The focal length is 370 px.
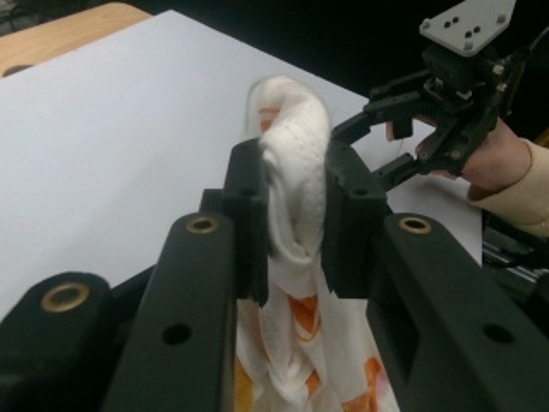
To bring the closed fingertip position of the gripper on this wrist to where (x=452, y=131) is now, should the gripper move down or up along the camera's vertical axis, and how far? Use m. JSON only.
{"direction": "up", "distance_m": 0.053}

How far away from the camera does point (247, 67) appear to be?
1.647 feet

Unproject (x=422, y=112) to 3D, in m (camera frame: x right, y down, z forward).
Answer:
(0.130, -0.082, 0.331)

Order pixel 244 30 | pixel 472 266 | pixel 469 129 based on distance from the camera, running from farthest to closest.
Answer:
pixel 244 30, pixel 469 129, pixel 472 266

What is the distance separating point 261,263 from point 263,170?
24 millimetres

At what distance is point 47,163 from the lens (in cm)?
30.5

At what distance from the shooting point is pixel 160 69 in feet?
1.466

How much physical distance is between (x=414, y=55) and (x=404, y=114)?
27.24 inches

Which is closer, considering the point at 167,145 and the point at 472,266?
the point at 472,266

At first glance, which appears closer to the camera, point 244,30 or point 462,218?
point 462,218

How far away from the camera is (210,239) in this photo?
0.235ft

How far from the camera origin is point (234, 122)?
40.9 cm

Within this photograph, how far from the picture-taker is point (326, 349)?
0.113 m

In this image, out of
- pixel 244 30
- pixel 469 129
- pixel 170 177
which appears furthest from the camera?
pixel 244 30

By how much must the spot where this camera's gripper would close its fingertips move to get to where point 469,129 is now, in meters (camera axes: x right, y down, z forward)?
(0.147, -0.054, 0.180)

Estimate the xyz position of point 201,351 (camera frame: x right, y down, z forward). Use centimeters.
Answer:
(-1.0, 1.9, 4.8)

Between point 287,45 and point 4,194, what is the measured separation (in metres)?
0.904

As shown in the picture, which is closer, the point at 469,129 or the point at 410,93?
the point at 469,129

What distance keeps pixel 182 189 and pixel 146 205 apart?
0.116 feet

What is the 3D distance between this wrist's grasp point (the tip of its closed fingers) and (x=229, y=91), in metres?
0.371

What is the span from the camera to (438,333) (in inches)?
2.14

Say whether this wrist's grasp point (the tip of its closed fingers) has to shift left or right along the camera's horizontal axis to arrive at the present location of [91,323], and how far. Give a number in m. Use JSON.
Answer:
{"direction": "left", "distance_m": 0.028}

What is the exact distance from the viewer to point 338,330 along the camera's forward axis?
11.0 centimetres

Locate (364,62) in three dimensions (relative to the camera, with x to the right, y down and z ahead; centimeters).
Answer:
(23.5, -37.5, 98.1)

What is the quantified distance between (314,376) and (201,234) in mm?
75

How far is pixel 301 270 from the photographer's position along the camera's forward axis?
0.105m

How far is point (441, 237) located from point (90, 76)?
433 millimetres
